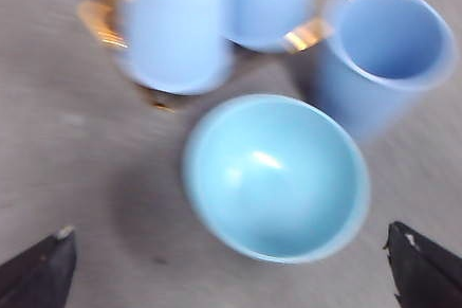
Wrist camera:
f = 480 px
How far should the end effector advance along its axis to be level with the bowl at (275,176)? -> 9.0 in.
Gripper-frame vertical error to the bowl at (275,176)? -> Down by 3.8 in.
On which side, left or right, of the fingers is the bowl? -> Right.
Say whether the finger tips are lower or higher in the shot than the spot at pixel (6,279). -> Higher.
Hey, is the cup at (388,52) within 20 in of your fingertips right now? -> Yes.
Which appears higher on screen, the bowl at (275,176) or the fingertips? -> The bowl at (275,176).
